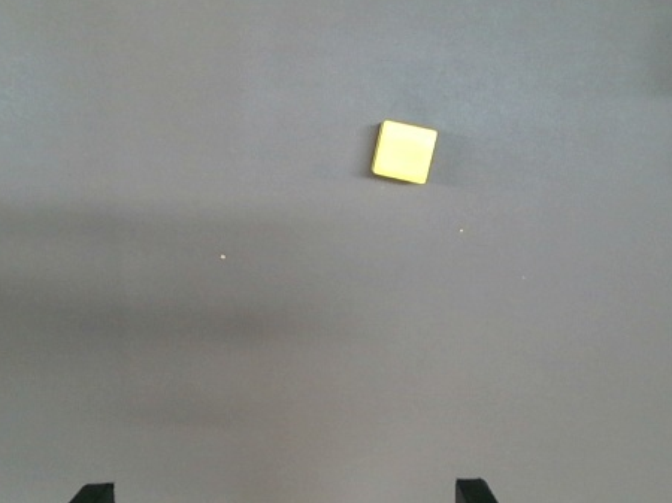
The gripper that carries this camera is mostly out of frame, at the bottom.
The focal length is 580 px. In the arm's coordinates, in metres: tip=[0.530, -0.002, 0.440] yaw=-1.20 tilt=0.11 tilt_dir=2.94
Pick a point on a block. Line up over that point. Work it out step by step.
Block: at (403, 151)
Going straight down, the gripper lands at: (336, 249)
Gap right in the picture ≈ 0.065 m
Gap up in the picture ≈ 0.097 m
Picture right, in the arm's axes = (cos(yaw), sin(yaw)) = (cos(-1.20), sin(-1.20)) = (0.362, -0.932)
Picture up, in the arm's axes = (-sin(yaw), cos(yaw)) = (0.932, 0.362)
Move = gap right × picture right + gap up × picture up = 0.065 × (0.362, -0.932) + 0.097 × (0.932, 0.362) = (0.114, -0.025) m
Goal = tip + move = (0.530, -0.002) + (0.114, -0.025) = (0.644, -0.027) m
Length of the move = √(0.114² + (-0.025)²) = 0.117 m
Lined up before the move (within 0.02 m)? 0.117 ≥ 0.02, so no
